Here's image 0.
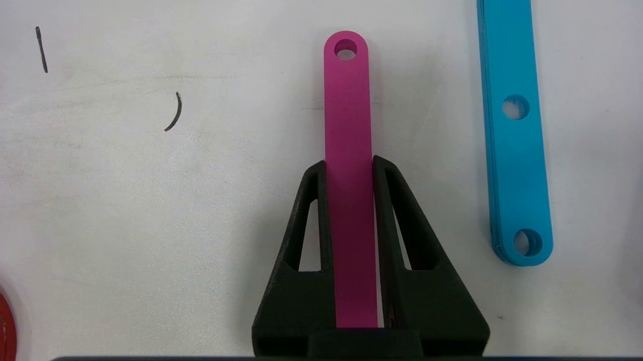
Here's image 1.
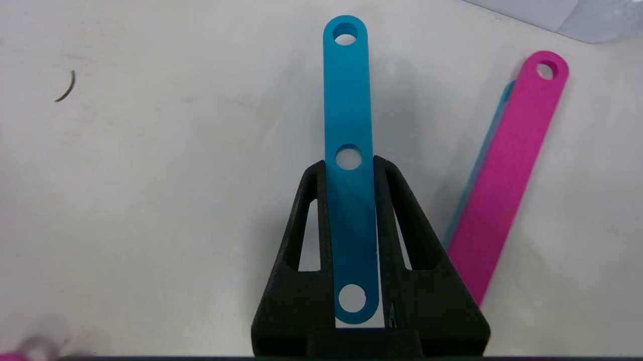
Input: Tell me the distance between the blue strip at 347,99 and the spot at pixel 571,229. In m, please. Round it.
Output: 0.12 meters
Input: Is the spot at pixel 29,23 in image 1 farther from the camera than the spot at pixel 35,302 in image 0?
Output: yes
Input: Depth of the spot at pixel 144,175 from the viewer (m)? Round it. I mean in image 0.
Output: 0.13 meters
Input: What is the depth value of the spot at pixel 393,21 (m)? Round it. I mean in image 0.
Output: 0.14 meters
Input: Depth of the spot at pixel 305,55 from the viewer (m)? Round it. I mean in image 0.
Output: 0.14 meters
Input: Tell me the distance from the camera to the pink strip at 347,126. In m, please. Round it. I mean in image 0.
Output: 0.13 meters
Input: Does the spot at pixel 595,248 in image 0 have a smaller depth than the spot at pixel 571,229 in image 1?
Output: yes
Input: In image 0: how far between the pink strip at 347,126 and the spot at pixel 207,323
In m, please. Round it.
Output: 0.09 meters
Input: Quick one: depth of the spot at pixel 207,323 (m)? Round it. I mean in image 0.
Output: 0.12 meters
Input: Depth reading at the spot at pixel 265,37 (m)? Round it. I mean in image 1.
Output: 0.16 meters
